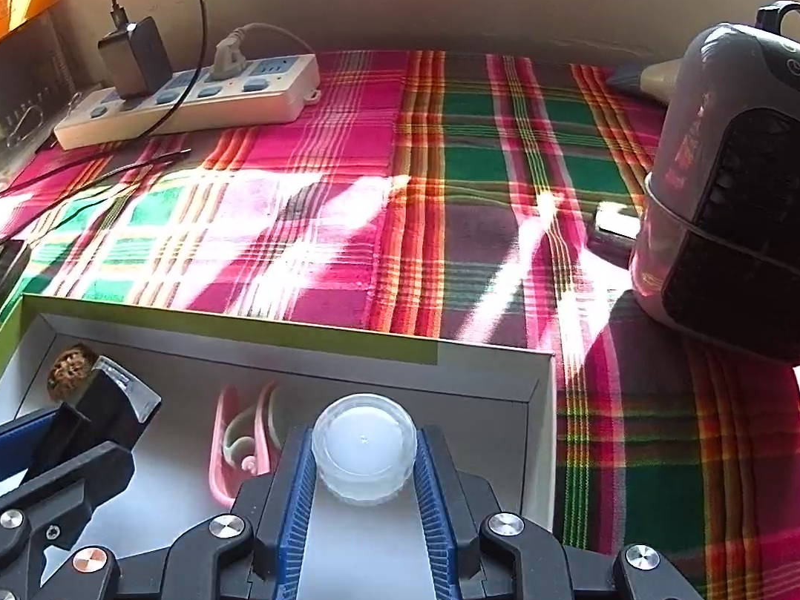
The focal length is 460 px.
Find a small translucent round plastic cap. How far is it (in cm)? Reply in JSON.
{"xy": [364, 440], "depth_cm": 11.5}
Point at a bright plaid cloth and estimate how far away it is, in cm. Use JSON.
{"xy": [430, 199], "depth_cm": 23.5}
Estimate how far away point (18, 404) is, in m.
0.185
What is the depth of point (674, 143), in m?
0.122
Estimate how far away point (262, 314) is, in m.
0.202
